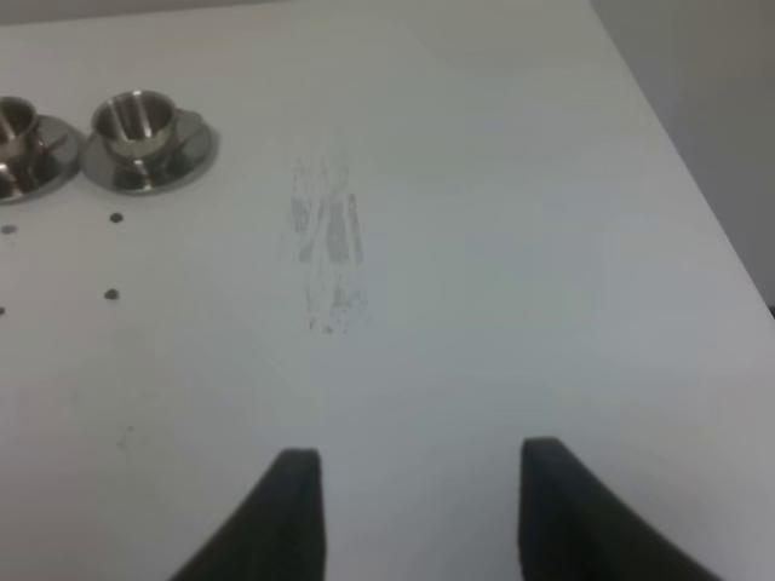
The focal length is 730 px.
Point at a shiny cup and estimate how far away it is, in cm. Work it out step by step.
Position in the image: (136, 121)
Opposite edges: (93, 127), (176, 127)
Apparent span = 176 - 93 = 83 px
Real span ≈ 5.8 cm
Depth = focal length × real span / apparent span = 730 × 5.8 / 83 = 51.0 cm
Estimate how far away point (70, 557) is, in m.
0.350
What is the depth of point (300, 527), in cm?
9.8
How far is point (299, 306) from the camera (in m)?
0.451
